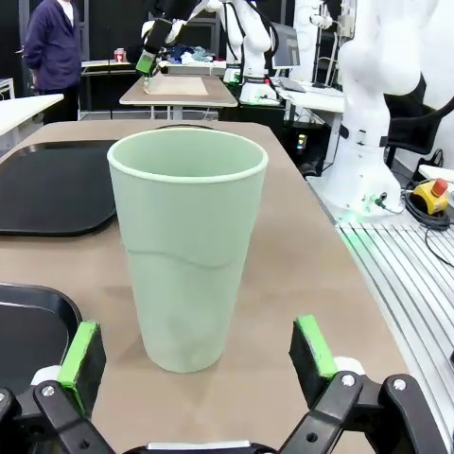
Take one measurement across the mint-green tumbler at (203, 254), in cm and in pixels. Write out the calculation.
True span: about 16.4 cm
Opposite edges: (182, 127), (220, 354)
Apparent span = sqrt((220 - 182)^2 + (354 - 127)^2) = 230 px
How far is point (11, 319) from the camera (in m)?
0.270
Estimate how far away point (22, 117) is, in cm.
96.8
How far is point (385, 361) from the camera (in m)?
0.247
